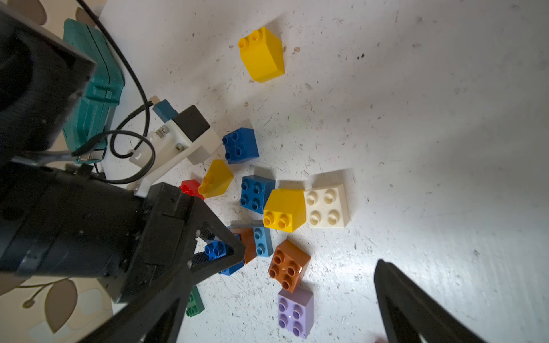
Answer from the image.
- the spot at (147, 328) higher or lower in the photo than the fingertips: lower
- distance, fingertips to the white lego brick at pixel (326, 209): 8.0 centimetres
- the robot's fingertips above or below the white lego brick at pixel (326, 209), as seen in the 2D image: below
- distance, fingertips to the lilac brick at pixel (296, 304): 11.5 centimetres
